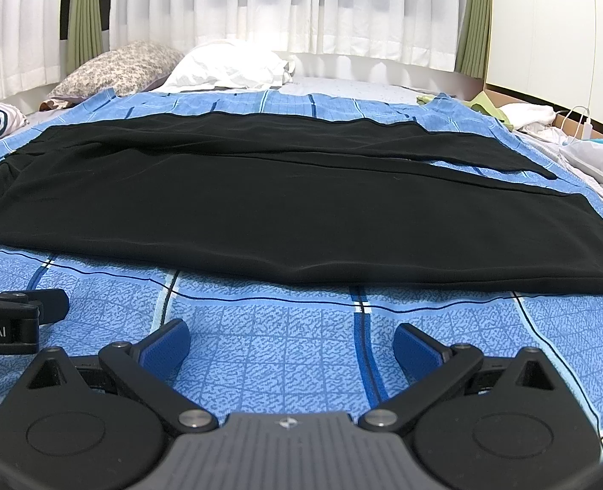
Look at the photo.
[request] How far is pixel (456, 217) from me, looking through this camera? Give it in inches. Answer in JSON.
[reply] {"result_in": 9.6}
[request] How far is pixel (293, 319) from me, looking through this camera? Give it in inches. Answer in JSON.
[reply] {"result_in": 5.9}
[request] How far is pixel (436, 236) from me, looking through this camera? Give it in inches. Answer in JSON.
[reply] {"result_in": 8.5}
[request] How far is pixel (434, 224) from me, looking through this camera? Give it in inches. Answer in JSON.
[reply] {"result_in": 9.1}
